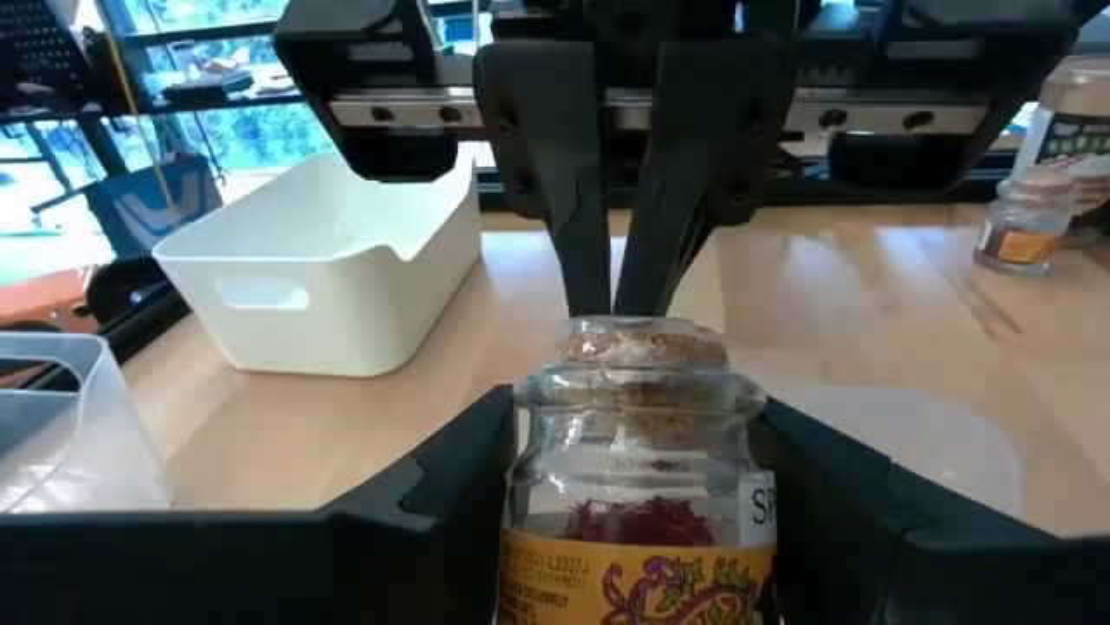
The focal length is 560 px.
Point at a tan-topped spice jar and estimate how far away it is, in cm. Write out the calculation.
Pixel: (640, 469)
Opposite edges: (509, 470), (765, 470)
Size in pixels = 765 - 509 = 256 px
Real size ≈ 3.6 cm
Depth = focal length * real size / size in pixels = 560 * 3.6 / 256 = 7.9 cm
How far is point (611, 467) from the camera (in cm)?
7.3
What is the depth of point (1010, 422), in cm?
25.1
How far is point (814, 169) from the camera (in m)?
0.47
